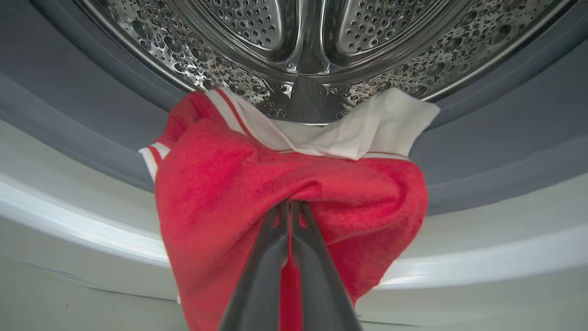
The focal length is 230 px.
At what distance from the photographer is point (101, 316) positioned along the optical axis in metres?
0.269

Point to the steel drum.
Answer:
(312, 46)

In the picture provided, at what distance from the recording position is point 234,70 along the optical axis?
374mm

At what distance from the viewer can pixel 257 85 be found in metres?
0.384
